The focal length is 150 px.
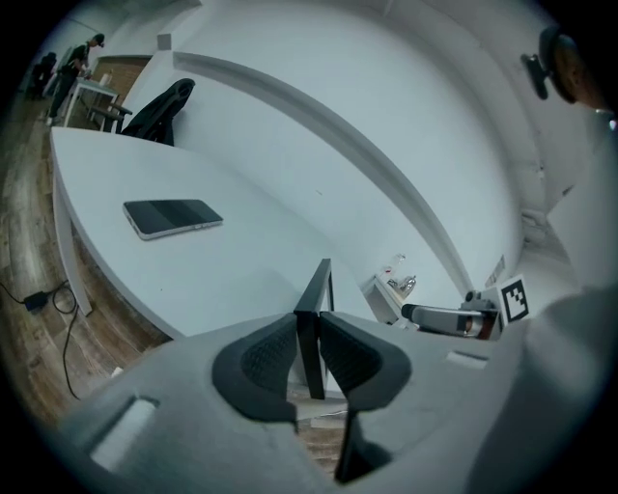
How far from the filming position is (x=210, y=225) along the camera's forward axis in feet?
0.767

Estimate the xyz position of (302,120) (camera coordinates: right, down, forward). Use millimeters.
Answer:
(-47, -948, 907)

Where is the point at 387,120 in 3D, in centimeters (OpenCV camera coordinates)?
(55.3, -87.8, 76.2)

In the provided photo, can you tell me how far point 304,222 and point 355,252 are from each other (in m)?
0.521

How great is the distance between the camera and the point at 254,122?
2.949 feet

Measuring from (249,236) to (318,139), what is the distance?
40.24 inches

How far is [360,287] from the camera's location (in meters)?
1.318

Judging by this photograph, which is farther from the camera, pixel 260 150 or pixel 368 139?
pixel 260 150

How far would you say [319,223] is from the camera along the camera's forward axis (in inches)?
44.88

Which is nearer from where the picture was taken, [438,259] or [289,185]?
[289,185]

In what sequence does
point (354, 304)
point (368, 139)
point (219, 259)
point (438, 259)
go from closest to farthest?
1. point (219, 259)
2. point (354, 304)
3. point (368, 139)
4. point (438, 259)

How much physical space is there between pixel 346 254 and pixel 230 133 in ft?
4.566

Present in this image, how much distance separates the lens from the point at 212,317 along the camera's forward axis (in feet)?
0.408

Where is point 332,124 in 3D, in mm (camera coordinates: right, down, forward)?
(179, -908, 911)

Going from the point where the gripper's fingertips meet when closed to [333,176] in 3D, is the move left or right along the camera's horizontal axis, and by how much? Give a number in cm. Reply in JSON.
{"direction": "right", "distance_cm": 17.9}

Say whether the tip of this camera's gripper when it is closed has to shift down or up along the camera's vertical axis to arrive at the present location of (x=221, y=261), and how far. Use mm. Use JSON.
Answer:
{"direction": "up", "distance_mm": 28}

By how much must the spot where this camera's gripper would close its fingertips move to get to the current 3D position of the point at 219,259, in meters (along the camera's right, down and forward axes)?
(-0.141, -0.032, 0.087)

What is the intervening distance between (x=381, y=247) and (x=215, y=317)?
1.300 m

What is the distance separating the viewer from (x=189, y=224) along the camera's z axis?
7.44 inches

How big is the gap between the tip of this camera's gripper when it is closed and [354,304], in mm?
332

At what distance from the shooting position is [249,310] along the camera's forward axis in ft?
0.544

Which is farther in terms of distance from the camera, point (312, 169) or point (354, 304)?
point (312, 169)

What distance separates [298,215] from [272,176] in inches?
14.38

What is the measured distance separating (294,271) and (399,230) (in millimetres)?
1179

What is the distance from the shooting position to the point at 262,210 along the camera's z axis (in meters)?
0.556

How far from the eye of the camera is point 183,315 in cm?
10.4

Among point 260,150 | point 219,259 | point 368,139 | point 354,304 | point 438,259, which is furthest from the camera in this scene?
point 438,259
